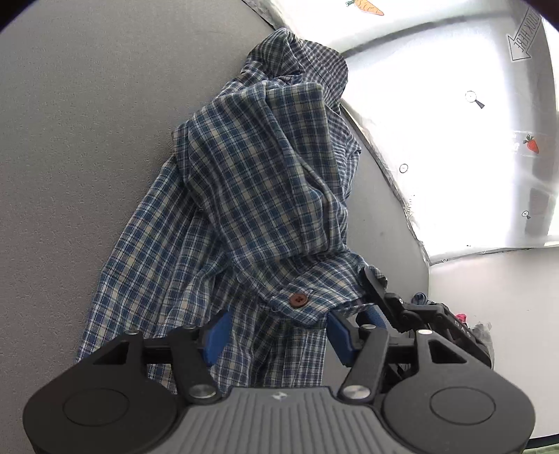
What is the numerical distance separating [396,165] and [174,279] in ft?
2.085

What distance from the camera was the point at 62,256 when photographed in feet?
0.423

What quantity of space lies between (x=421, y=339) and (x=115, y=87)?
269 mm

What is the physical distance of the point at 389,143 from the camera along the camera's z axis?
55.7 centimetres

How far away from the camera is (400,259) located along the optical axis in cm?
65.1

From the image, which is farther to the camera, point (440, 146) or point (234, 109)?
point (440, 146)

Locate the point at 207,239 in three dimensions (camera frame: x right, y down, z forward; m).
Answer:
(-0.056, -0.012, 0.200)

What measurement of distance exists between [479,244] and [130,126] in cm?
106.1

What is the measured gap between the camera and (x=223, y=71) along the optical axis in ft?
0.819

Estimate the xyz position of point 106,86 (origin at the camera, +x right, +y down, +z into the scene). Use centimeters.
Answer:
(-14.5, -14.1, 14.9)

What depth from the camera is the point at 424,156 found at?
55.1 centimetres

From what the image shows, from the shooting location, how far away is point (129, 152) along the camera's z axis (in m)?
0.170

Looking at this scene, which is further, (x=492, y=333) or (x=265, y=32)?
(x=492, y=333)

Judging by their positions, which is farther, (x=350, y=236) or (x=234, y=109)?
(x=350, y=236)

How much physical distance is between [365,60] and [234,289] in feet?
1.538

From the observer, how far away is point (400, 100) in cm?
42.8

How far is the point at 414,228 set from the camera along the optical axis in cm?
80.2

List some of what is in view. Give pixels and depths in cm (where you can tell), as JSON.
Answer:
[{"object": "blue plaid shirt", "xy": [258, 195], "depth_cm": 18.8}, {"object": "bright white sheet", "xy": [454, 139], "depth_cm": 45.8}, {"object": "brown button", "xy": [299, 298]}]
